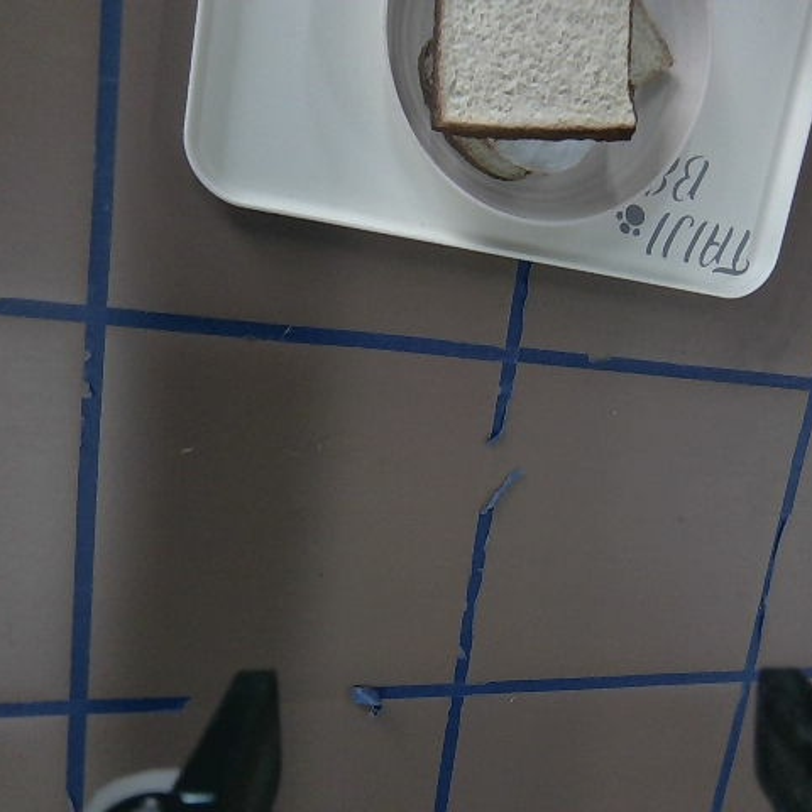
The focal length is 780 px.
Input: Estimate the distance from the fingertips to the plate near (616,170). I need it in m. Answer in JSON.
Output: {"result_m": 0.390}
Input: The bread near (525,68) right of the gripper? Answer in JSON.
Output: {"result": true}
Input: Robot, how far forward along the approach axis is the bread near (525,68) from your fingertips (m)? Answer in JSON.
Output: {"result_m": 0.269}
